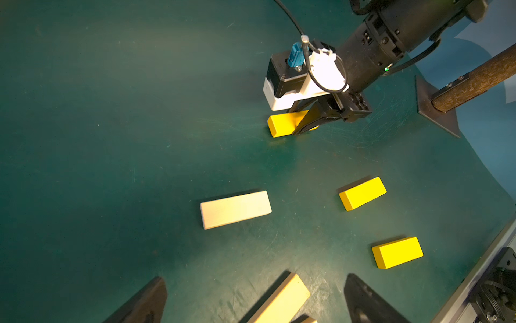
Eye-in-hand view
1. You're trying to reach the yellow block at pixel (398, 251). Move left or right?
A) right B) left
A
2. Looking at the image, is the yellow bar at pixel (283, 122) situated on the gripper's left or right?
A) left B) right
B
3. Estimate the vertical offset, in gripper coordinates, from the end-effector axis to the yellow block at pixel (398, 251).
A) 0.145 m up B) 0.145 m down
B
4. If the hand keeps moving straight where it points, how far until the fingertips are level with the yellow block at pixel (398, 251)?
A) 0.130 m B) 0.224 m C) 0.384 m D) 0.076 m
A
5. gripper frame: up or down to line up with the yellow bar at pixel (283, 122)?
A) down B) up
B
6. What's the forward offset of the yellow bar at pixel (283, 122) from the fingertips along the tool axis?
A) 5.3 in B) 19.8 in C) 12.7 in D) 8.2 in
D
